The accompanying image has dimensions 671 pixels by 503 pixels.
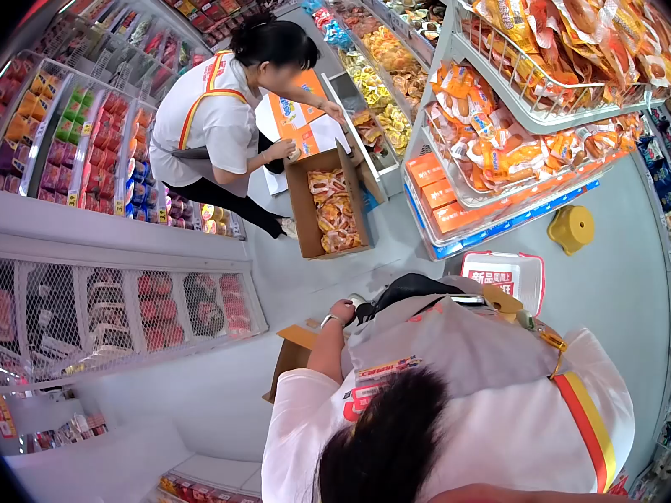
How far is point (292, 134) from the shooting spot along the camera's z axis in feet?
5.303

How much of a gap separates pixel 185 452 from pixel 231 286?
8.160 ft

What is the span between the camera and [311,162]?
151.1 cm

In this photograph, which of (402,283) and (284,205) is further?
(284,205)

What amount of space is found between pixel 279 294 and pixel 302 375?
1260mm

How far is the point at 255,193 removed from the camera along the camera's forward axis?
1.555 metres

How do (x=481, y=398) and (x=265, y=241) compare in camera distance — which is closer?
(x=481, y=398)

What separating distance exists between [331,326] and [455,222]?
44.9 cm

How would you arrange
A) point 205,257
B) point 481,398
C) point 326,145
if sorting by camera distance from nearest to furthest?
point 481,398 → point 205,257 → point 326,145

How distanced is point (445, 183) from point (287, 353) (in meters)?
0.974

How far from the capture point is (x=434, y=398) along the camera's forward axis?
0.192 m

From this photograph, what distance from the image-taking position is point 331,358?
1.624 ft

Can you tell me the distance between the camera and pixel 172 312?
94.3 cm

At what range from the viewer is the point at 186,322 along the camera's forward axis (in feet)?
3.311

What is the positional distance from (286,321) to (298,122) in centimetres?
132.2

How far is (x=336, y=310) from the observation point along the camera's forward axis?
2.320 feet

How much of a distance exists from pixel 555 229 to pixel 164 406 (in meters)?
3.277

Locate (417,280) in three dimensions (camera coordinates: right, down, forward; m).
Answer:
(0.182, 0.065, 0.555)

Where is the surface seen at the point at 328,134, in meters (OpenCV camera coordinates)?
(-0.052, -0.746, 1.538)

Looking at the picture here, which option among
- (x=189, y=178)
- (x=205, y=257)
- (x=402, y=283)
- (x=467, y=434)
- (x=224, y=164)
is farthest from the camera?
(x=205, y=257)

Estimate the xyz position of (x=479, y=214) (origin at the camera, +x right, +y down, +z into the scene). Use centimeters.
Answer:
(42.5, -11.2, 67.6)

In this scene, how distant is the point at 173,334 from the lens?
908mm

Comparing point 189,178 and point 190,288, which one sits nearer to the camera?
point 189,178
